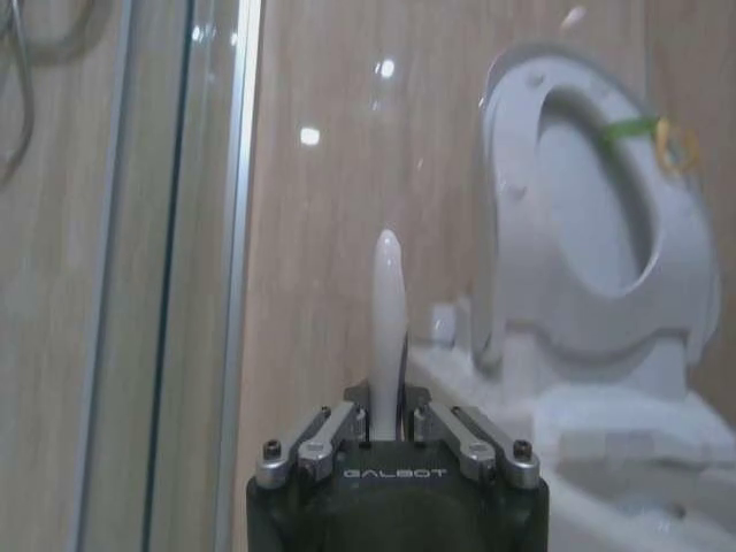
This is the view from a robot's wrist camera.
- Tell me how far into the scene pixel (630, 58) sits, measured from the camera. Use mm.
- approximately 1101mm
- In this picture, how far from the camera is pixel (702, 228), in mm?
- approximately 612mm
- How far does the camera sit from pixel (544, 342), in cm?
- approximately 58.3cm
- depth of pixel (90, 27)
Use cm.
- approximately 83.3cm
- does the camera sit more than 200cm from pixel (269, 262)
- no
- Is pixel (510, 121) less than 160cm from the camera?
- yes
